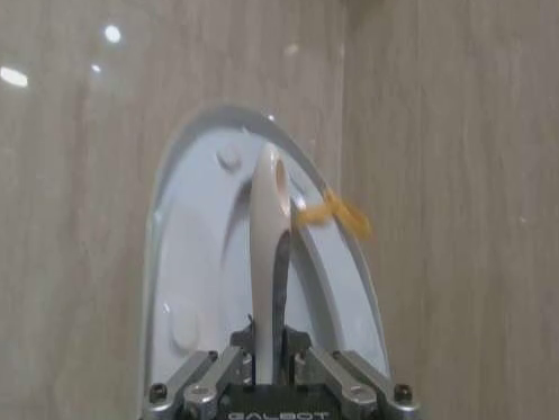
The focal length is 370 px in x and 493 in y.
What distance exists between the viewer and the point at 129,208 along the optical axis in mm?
635

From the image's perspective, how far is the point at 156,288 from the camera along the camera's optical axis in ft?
1.21

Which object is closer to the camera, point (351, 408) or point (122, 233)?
point (351, 408)

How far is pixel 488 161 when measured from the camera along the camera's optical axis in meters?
0.76

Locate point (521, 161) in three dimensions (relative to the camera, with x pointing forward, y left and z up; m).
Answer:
(0.714, -0.450, 0.067)

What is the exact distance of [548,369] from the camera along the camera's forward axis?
2.053 ft

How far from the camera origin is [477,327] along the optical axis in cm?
72.0

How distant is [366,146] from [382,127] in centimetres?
6.0

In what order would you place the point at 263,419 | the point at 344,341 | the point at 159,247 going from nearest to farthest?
1. the point at 263,419
2. the point at 159,247
3. the point at 344,341

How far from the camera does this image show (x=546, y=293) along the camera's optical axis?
646 millimetres

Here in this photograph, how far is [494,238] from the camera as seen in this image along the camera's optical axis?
726mm

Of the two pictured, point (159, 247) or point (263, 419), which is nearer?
point (263, 419)

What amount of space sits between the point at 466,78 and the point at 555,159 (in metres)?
0.23

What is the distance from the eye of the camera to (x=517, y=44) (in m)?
0.75

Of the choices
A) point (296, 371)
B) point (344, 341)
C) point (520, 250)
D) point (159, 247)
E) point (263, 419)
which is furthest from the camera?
point (520, 250)

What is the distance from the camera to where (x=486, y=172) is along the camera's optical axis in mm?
758

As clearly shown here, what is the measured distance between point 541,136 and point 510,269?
18.9 cm

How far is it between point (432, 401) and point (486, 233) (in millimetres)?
279

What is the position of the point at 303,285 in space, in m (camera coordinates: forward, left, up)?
(0.595, -0.037, -0.092)

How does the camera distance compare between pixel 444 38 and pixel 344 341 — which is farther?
pixel 444 38

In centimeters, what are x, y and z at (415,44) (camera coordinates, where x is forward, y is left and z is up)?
(94.6, -33.7, 30.8)

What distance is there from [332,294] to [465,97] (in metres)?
0.50

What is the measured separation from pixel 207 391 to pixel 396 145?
0.89 m
